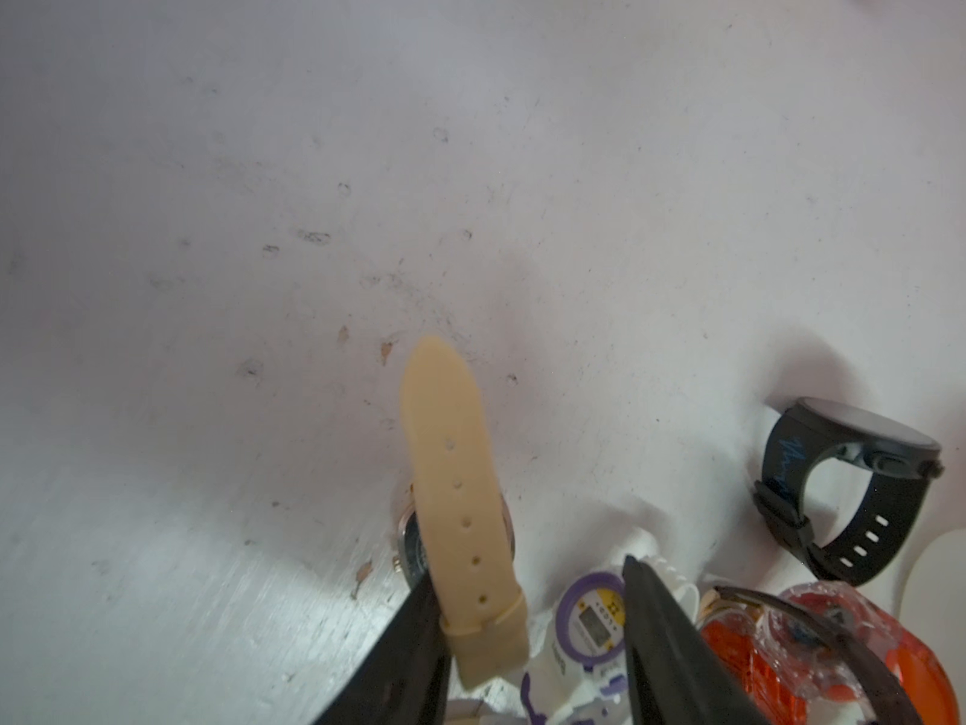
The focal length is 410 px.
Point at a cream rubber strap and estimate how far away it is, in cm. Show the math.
Location: (444, 416)
Endpoints: (418, 519), (501, 501)
Apparent span = sqrt((501 - 418)^2 + (519 - 501)^2) = 85 px
True span ≈ 1.5 cm
Depth = focal length * true span / apparent span = 410 * 1.5 / 85 = 7.2 cm
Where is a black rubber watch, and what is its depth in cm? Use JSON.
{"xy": [822, 429], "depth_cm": 14.3}
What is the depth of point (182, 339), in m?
0.10
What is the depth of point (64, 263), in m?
0.10
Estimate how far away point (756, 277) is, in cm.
16.5
